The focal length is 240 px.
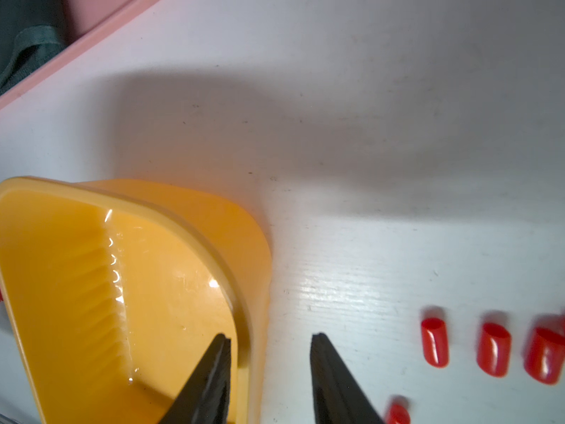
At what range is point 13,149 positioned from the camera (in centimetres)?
19.3

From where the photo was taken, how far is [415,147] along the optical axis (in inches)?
4.62

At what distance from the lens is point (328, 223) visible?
0.138m

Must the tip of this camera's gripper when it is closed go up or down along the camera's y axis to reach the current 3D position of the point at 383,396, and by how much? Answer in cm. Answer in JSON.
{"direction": "down", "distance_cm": 6.1}

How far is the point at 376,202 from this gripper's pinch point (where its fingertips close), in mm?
84

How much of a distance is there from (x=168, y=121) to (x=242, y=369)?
137 mm

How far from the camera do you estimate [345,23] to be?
0.363ft

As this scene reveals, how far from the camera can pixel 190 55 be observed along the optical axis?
13.2 centimetres

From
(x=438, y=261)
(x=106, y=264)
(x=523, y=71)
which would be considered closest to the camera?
(x=523, y=71)

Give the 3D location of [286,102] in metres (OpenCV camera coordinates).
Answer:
(0.002, -0.054, 0.126)

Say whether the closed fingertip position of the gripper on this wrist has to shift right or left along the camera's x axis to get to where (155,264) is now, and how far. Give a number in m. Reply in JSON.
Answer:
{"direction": "left", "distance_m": 0.093}

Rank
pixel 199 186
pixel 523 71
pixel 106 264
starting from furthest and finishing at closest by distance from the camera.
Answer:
pixel 106 264 → pixel 199 186 → pixel 523 71

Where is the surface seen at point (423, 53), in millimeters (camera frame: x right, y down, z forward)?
(61, -64, 107)

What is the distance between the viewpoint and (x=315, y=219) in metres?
0.139

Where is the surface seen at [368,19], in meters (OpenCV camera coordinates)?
(0.038, -0.080, 0.108)

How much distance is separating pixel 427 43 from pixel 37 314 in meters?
0.270

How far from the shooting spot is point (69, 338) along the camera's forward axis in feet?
0.568

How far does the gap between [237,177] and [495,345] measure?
15.7 centimetres

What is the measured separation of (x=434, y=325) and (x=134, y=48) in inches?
9.02

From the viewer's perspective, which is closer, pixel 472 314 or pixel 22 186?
pixel 22 186

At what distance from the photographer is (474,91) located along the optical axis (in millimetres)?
106

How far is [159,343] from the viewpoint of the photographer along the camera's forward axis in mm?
203

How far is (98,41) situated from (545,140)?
241 mm

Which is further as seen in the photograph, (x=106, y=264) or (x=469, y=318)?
(x=106, y=264)

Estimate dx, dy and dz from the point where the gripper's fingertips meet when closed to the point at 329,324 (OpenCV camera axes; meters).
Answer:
(0.035, 0.017, 0.060)

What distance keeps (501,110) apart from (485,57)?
0.071ft
